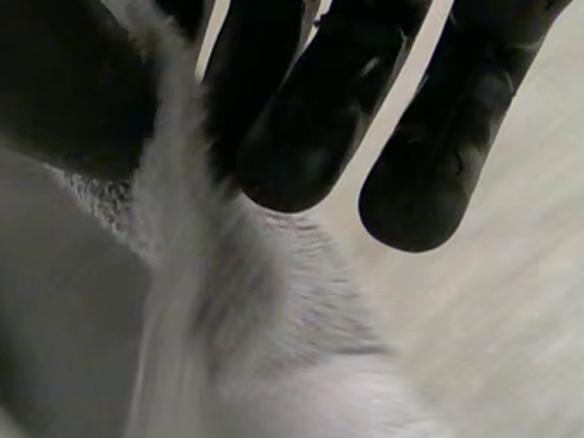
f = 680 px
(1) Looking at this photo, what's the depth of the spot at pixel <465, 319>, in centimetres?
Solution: 61.8 centimetres.
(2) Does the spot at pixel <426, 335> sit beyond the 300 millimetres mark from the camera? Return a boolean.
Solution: True
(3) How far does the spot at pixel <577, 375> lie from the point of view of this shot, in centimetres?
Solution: 58.4 centimetres.
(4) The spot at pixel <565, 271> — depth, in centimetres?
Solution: 62.1 centimetres.
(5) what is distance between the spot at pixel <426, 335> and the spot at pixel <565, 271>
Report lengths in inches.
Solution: 5.2 inches.
